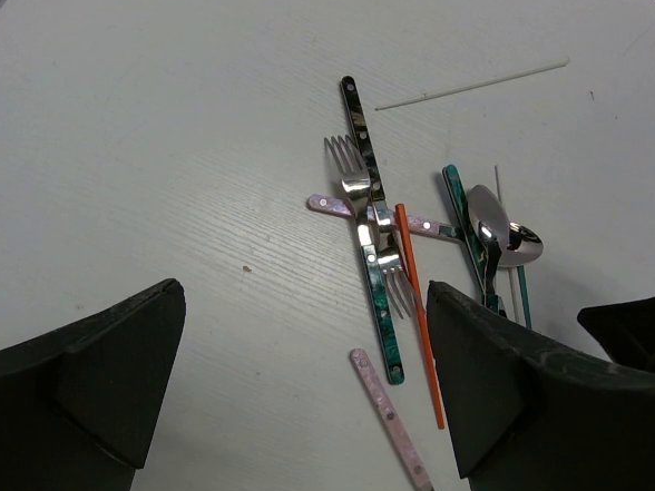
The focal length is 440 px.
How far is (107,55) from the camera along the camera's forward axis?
0.333 meters

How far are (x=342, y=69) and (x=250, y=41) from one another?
0.083 meters

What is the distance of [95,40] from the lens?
13.08 inches

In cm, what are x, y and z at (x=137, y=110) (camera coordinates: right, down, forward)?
(-14.7, -10.4, 33.3)

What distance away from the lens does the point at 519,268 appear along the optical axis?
1.313ft

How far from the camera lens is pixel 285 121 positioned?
0.363 meters

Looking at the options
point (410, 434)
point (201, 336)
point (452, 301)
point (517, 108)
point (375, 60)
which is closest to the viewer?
point (452, 301)

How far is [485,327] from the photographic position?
100 millimetres

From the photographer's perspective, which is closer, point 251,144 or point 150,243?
point 150,243

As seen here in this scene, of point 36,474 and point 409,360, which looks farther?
point 409,360

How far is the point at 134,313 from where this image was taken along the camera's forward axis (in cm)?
11.0

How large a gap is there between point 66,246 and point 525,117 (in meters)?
0.422

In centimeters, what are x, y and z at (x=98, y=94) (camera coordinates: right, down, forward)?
(-17.5, -11.6, 32.7)

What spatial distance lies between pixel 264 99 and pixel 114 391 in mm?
304

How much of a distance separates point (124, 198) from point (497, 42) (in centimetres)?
38.3

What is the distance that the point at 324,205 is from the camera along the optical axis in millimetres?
355

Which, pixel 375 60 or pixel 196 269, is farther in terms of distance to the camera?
pixel 375 60

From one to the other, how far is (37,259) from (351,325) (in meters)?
0.234

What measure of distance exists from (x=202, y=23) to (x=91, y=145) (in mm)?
136

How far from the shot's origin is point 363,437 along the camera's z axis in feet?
1.117

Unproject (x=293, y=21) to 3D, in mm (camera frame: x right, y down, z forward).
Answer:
(-30, -197, 380)

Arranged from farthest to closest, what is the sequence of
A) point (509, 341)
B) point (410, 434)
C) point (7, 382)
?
point (410, 434)
point (509, 341)
point (7, 382)

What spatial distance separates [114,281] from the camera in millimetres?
310
